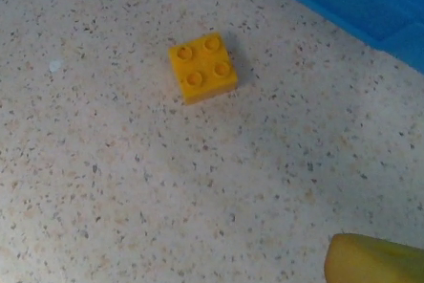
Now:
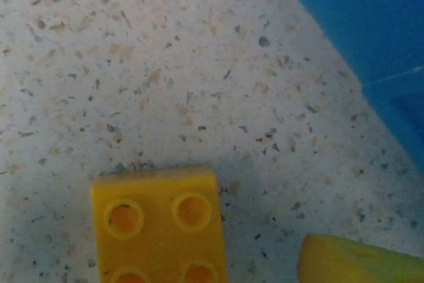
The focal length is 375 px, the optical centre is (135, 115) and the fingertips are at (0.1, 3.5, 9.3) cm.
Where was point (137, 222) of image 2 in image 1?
[189, 53]
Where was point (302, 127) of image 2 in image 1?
[258, 16]
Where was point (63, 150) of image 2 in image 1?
[150, 54]
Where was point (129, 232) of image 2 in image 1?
[187, 57]
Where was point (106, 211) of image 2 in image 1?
[175, 52]
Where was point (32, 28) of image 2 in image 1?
[125, 7]
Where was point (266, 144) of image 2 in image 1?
[244, 28]
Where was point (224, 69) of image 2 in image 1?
[215, 1]
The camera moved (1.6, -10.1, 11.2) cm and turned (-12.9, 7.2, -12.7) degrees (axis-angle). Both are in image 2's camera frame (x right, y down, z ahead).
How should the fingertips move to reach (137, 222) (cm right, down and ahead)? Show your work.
Same point in image 1: (189, 53)
Lens distortion: small
Corrected for the turn = (189, 53) rotated by (12.9, -7.2, 12.7) degrees = (166, -27)
Disparity in y = -27 - 222 = -249 px
Pixels from centre = -27 - 115 = -142 px
Depth = (focal length × move down - pixels from centre × move ahead) / disparity = (375 × (-10.1) - (-142) × 11.2) / (-249) = (-3787.5 - (-1590.4)) / (-249) = -2197.1 / (-249) = 8.8 cm
Right of the camera = (x - centre x) × depth / focal length = (137 - 135) × 8.8 / 375 = 0.0 cm
Down from the camera = (y - centre y) × depth / focal length = (222 - 115) × 8.8 / 375 = 2.5 cm
From the fingertips = (right, down, depth) - fingertips = (0.0, 2.5, 8.8) - (0.1, 3.5, 9.3) = (-0.1, -1.0, -0.5) cm
Between the fingers? maybe
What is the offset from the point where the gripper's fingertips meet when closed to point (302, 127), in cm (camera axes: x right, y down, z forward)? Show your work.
Same point in image 1: (258, 16)
Lens distortion: small
Corrected for the turn = (258, 16) rotated by (12.9, -7.2, 12.7) degrees = (244, -48)
Disparity in y = -48 - 127 = -175 px
Pixels from centre = -48 - 115 = -163 px
Depth = (focal length × move down - pixels from centre × move ahead) / disparity = (375 × (-10.1) - (-163) × 11.2) / (-175) = (-3787.5 - (-1825.6)) / (-175) = -1961.9 / (-175) = 11.2 cm
Right of the camera = (x - centre x) × depth / focal length = (302 - 135) × 11.2 / 375 = 5.0 cm
Down from the camera = (y - centre y) × depth / focal length = (127 - 115) × 11.2 / 375 = 0.4 cm
From the fingertips = (right, down, depth) - fingertips = (5.0, 0.4, 11.2) - (0.1, 3.5, 9.3) = (4.9, -3.1, 1.9) cm
Between the fingers? no
